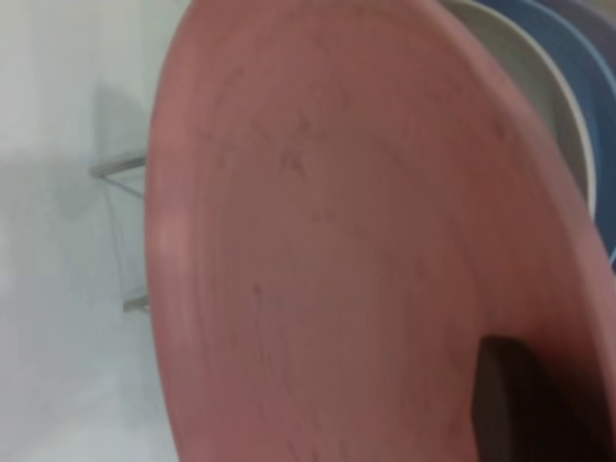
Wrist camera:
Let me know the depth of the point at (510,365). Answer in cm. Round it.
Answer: 11 cm.
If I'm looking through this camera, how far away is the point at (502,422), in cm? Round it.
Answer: 10 cm.
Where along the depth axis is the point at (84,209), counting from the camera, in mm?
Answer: 356 mm.
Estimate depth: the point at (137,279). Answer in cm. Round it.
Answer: 38 cm.
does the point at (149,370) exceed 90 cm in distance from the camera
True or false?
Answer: False.
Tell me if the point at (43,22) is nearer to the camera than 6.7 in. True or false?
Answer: False.
